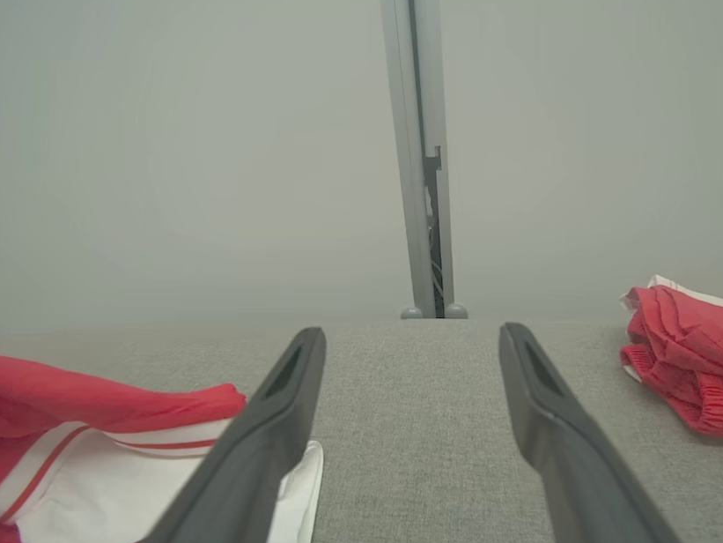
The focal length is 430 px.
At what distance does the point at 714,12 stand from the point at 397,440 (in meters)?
0.625

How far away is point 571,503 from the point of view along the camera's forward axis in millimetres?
61

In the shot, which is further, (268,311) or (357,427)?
(268,311)

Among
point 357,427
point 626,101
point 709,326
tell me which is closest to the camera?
point 709,326

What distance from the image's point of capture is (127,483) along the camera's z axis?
22.0 centimetres

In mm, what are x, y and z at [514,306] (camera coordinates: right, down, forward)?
(253, 57, 698)

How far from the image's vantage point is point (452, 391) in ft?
1.003

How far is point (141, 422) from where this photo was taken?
0.219 meters

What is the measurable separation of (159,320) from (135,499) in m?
0.720

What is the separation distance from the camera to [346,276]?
747mm

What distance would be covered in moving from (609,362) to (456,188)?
39.5 centimetres

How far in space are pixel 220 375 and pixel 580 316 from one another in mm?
561

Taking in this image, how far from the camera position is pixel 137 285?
85.7cm

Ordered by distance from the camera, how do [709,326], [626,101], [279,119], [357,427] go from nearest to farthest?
[709,326], [357,427], [626,101], [279,119]

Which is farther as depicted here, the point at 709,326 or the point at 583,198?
the point at 583,198

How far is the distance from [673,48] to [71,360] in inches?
30.34

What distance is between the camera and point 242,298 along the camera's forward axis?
813 millimetres

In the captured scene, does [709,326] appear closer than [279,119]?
Yes

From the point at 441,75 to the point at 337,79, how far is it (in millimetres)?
145

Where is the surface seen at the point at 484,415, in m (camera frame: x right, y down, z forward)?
(0.081, 0.095, 0.275)

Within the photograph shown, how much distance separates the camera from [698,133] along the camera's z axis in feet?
1.771

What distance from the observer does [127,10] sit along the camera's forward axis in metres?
0.667

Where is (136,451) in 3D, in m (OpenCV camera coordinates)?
(-0.116, 0.093, 0.230)
